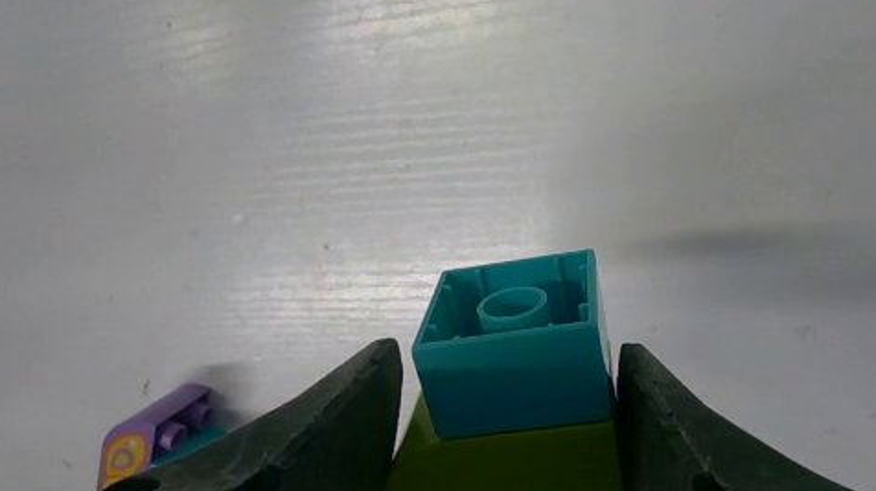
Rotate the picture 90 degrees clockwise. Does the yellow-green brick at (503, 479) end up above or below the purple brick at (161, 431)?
Below
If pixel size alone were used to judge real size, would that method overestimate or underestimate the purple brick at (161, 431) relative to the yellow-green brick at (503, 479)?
Underestimate
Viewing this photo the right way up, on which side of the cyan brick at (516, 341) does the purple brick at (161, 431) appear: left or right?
Left
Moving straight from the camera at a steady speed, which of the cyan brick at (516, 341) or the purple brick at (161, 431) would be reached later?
The purple brick
